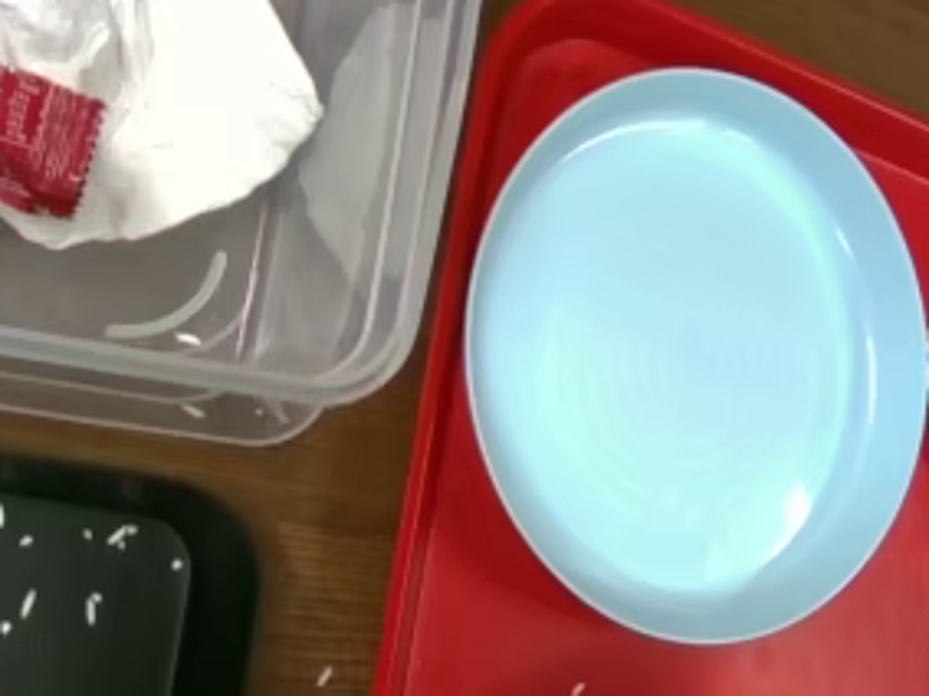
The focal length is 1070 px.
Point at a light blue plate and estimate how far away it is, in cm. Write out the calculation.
Location: (697, 323)
Edge pixels: (695, 70), (695, 641)
Size in pixels = 641 - 70 = 571 px
True size: about 18.5 cm
Distance = focal length * true size / size in pixels = 1070 * 18.5 / 571 = 34.7 cm
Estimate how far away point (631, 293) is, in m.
0.352
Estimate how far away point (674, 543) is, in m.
0.360
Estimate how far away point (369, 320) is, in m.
0.207
